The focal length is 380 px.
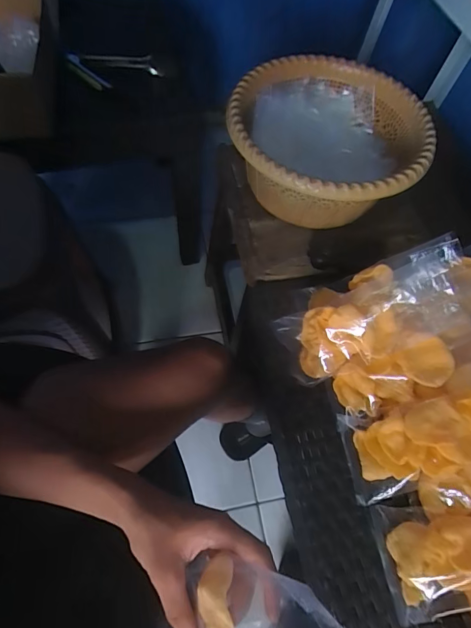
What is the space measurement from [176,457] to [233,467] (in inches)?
11.23

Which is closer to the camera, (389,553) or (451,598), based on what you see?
(451,598)

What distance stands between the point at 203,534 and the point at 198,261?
85.2 centimetres

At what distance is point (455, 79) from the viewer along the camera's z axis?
1068 millimetres

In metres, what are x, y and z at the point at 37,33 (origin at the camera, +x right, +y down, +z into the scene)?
(-0.333, -0.470, 0.633)

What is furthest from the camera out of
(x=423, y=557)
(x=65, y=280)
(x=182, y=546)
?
(x=65, y=280)

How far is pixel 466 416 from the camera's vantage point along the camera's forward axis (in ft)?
1.290

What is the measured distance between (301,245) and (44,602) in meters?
0.516

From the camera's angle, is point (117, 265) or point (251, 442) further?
point (117, 265)

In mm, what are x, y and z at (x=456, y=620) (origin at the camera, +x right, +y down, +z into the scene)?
(206, 286, 361)

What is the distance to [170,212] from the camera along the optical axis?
3.615ft

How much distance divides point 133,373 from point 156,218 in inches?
30.85

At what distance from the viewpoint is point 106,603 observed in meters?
0.389

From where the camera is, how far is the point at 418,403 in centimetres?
41.0

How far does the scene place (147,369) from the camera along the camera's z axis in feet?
1.413

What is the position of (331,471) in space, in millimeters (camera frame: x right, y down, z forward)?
(105, 173, 422)

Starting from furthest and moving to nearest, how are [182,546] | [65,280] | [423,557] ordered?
[65,280] → [423,557] → [182,546]

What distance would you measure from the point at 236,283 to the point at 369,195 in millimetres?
651

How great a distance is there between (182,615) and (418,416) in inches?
11.21

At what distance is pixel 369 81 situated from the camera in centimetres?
57.2

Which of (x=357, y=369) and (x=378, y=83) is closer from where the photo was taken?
(x=357, y=369)

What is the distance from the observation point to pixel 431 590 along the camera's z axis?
35.1 centimetres

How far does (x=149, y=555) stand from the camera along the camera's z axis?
31.5 cm
